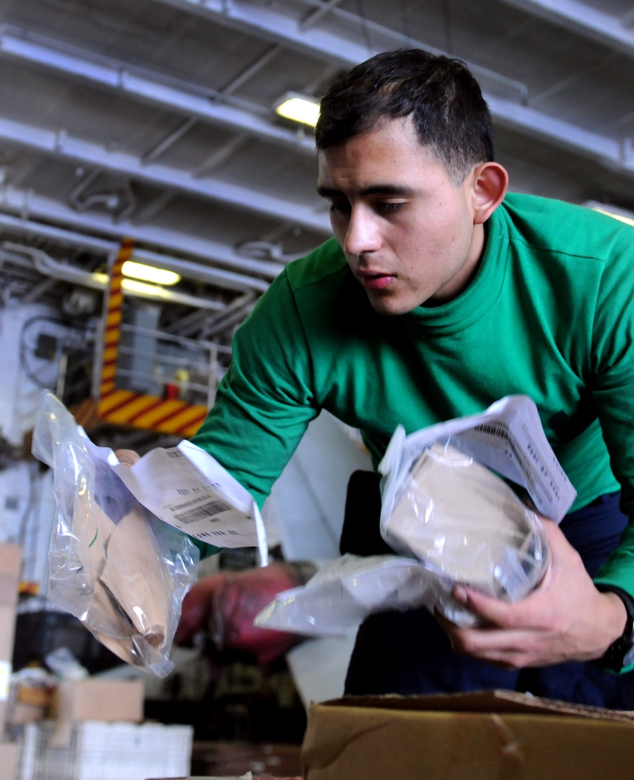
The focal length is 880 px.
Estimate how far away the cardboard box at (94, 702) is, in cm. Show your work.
Endpoints: (56, 700), (143, 700)
Physical size: about 36.1 cm
Size in the image = 143 - 56 = 87 px
Depth = focal length * physical size / size in the image = 880 * 36.1 / 87 = 365.1 cm
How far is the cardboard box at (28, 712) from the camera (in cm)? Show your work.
Endpoints: (7, 712), (43, 717)
Physical size: about 16.5 cm
Size in the image = sqrt((43 - 7)^2 + (717 - 712)^2) = 36 px
Depth = focal length * physical size / size in the image = 880 * 16.5 / 36 = 403.3 cm
